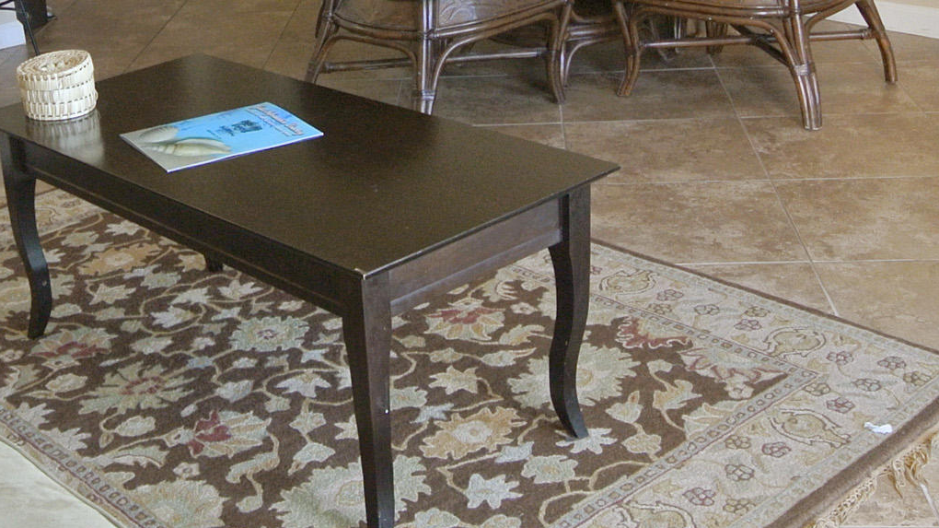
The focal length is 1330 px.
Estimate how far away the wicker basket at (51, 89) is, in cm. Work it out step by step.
Edges: (17, 82), (94, 82)
True span ≈ 13.9 cm
Apparent span = 94 - 17 = 77 px
Depth = focal length * true span / apparent span = 1330 * 13.9 / 77 = 240.1 cm
